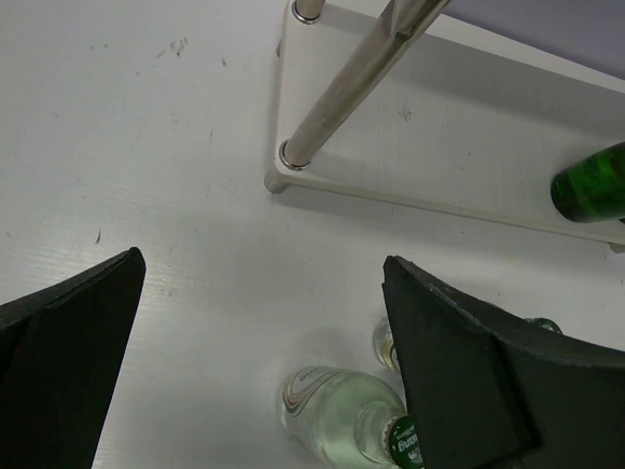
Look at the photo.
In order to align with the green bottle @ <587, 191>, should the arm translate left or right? right
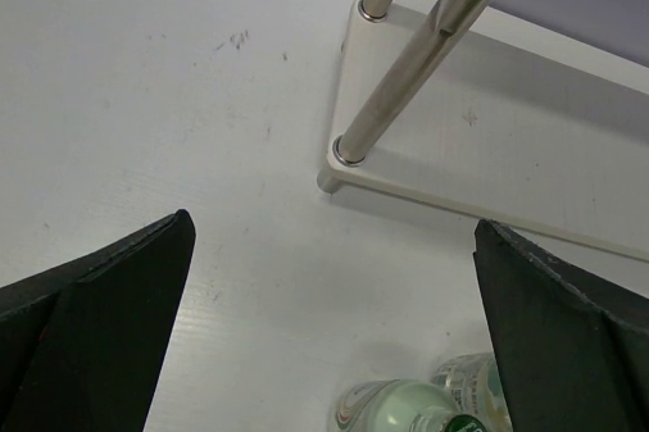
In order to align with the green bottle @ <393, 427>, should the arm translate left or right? right
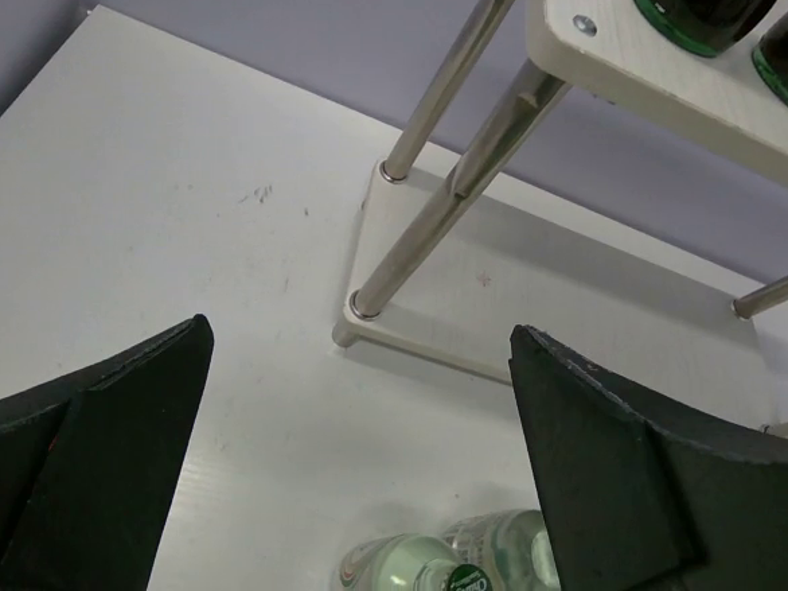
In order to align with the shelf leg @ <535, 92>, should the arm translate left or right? right
